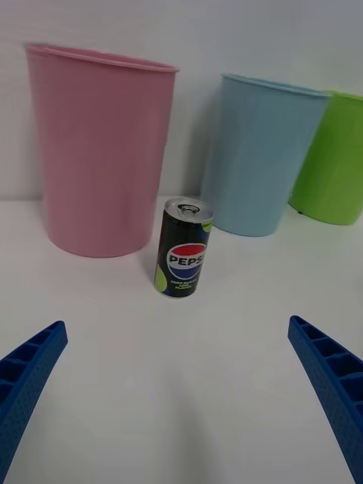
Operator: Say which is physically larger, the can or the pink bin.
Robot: pink bin
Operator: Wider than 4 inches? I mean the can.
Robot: no
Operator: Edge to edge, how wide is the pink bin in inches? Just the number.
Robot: 5.4
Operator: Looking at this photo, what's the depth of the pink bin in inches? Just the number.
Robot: 12.0
